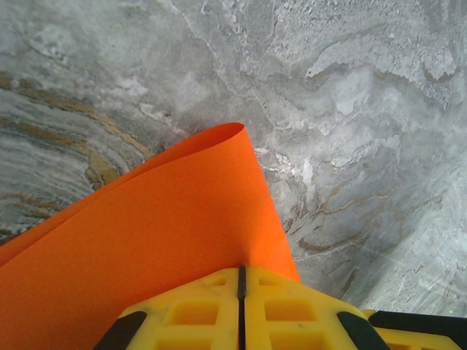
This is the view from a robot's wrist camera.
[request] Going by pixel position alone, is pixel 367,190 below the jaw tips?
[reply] no
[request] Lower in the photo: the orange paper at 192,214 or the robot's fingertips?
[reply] the robot's fingertips
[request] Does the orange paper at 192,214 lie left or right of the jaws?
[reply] left
